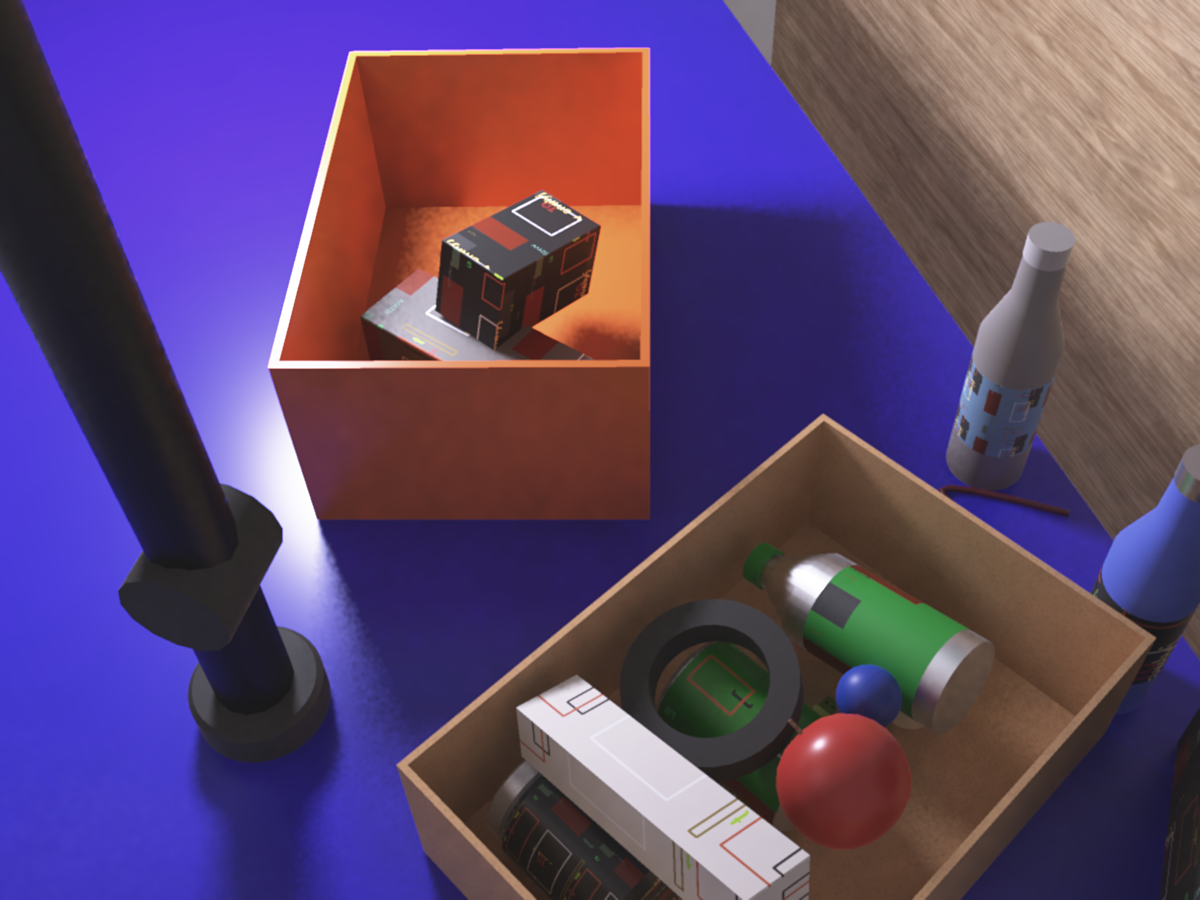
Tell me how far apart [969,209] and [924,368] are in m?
0.736

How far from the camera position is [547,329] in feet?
3.778

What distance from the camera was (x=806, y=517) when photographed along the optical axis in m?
0.998

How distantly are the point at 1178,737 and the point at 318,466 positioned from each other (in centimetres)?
63.1

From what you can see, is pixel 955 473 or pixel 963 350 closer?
pixel 955 473

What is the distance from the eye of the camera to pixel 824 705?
898 mm

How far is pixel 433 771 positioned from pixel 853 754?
0.247 meters

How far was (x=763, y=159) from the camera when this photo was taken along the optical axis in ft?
4.269

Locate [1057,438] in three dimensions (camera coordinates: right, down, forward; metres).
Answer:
(0.590, -0.015, 1.699)

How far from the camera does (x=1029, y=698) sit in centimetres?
90.4

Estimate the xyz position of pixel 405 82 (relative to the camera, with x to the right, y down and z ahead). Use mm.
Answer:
(-171, -323, 1158)

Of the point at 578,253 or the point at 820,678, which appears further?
the point at 578,253

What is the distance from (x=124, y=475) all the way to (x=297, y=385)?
234 mm

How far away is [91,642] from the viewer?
3.150 ft

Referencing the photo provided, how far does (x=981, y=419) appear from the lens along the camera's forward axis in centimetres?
97.4

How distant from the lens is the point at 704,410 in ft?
3.571

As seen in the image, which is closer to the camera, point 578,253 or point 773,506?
point 773,506

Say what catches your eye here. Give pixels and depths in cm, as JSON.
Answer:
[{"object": "ball", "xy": [869, 694], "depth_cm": 79.0}, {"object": "bottle", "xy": [875, 631], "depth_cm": 82.7}]
